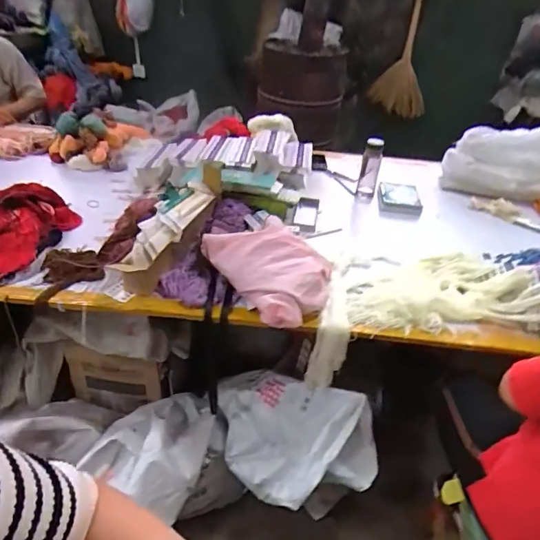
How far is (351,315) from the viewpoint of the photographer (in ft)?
3.74

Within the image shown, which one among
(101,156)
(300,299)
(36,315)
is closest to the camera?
(300,299)

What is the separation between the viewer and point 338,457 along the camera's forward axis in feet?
3.94

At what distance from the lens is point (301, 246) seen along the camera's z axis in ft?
4.00

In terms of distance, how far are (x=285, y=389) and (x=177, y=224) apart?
0.55 meters

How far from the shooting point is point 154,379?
1.38 meters

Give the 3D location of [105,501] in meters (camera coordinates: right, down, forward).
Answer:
(-0.128, 0.179, 0.353)

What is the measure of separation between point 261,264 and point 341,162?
1083 millimetres

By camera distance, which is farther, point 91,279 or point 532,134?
point 532,134

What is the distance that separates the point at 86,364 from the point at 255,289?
0.63m

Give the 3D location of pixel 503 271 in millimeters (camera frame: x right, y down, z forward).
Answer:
(624, 5, 1217)

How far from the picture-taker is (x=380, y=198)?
1.64 m

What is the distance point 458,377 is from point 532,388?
1.625 ft

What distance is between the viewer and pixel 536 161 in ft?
5.46

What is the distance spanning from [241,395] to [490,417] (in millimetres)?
702

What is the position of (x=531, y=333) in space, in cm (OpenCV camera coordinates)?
(64.9, 15.8, 112.9)

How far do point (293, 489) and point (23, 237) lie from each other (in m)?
0.97

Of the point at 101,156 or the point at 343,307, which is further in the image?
the point at 101,156

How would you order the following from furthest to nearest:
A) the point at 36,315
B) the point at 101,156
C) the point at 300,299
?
the point at 101,156 → the point at 36,315 → the point at 300,299

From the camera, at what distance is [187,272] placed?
1208 mm

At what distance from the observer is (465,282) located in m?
1.23

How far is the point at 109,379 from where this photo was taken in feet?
4.62

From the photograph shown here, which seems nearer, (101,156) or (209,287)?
(209,287)
